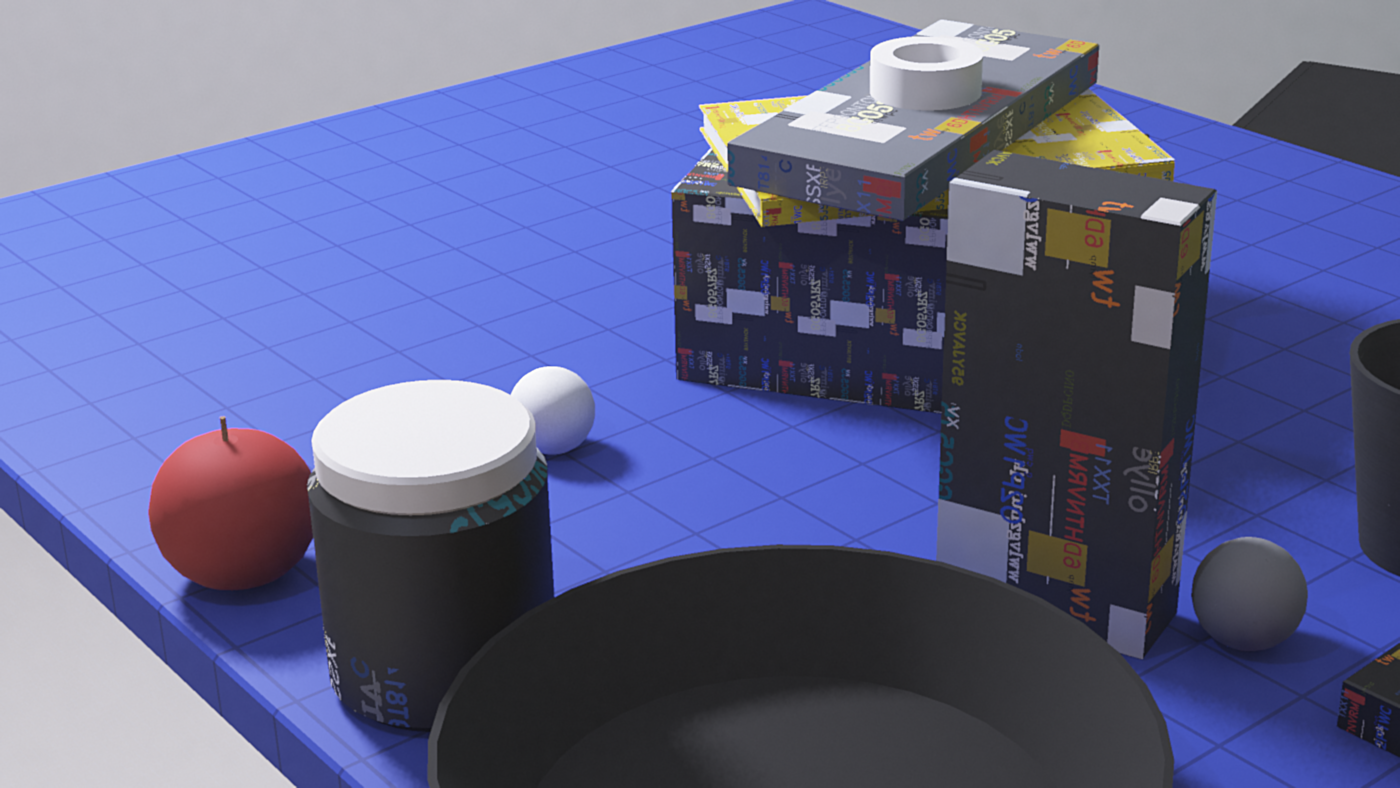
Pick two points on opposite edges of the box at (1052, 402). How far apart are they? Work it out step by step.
True span ≈ 9.3 cm
Opposite edges: (942, 392), (1195, 416)
Span in the image = √((1195 - 942)² + (416 - 392)²) = 254 px
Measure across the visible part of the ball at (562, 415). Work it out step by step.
True span ≈ 3.8 cm
Opposite edges: (539, 369), (577, 445)
Span in the image = √((577 - 539)² + (445 - 369)²) = 85 px
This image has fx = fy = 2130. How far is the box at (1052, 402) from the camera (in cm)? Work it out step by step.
Distance = focal length · true span / span in the image = 2130 · 9.3 / 254 = 78.0 cm
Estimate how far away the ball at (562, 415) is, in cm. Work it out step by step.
Distance = focal length · true span / span in the image = 2130 · 3.8 / 85 = 95.2 cm
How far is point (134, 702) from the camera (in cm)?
246.1
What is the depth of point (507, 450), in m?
0.742
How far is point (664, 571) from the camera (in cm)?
78.9
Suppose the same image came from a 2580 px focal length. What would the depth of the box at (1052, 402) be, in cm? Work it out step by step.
Distance = focal length · true span / span in the image = 2580 · 9.3 / 254 = 94.5 cm
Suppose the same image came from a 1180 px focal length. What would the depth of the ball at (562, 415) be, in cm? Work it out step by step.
Distance = focal length · true span / span in the image = 1180 · 3.8 / 85 = 52.8 cm
